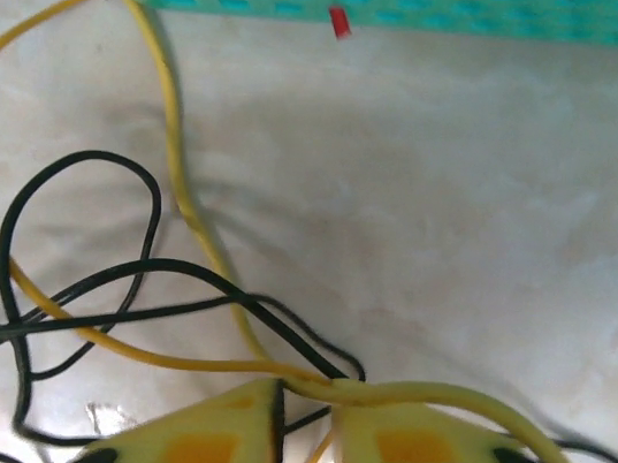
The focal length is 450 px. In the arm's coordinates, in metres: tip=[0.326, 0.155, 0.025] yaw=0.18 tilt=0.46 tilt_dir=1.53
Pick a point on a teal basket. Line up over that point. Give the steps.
Teal basket: at (611, 12)
Going straight down, the gripper lands at: (299, 371)
Gap right in the image ≈ 0.054 m
Gap up in the image ≈ 0.075 m
Image right, in the arm's axes = (cos(yaw), sin(yaw)) = (cos(0.18), sin(0.18)) = (0.984, 0.179)
Image up, in the arm's axes = (-sin(yaw), cos(yaw)) = (-0.179, 0.984)
Move = gap right × image right + gap up × image up = 0.054 × (0.984, 0.179) + 0.075 × (-0.179, 0.984) = (0.040, 0.083) m
New position = tip + move = (0.326, 0.155) + (0.040, 0.083) = (0.366, 0.238) m
Length of the move = √(0.040² + 0.083²) = 0.092 m
Already lined up (within 0.02 m)? 0.092 ≥ 0.02, so no
